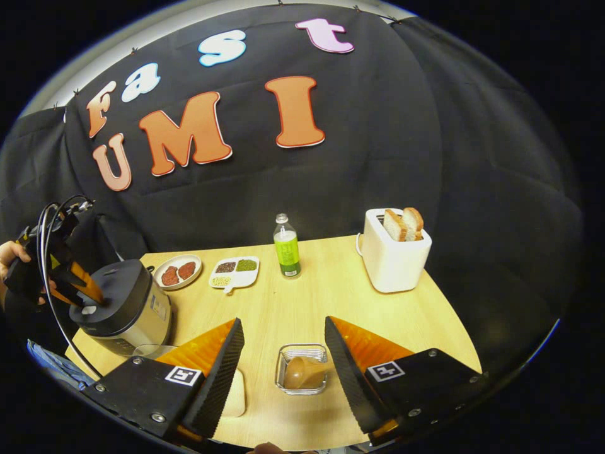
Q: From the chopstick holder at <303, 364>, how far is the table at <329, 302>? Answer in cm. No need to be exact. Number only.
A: 25
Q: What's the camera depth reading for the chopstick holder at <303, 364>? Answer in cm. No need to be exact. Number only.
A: 21
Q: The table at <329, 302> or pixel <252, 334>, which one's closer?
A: pixel <252, 334>
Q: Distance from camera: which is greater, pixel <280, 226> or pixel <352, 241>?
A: pixel <352, 241>
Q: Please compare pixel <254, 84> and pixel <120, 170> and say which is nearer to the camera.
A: pixel <254, 84>
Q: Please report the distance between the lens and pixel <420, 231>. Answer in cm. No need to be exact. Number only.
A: 39
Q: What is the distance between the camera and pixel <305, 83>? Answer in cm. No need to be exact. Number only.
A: 52
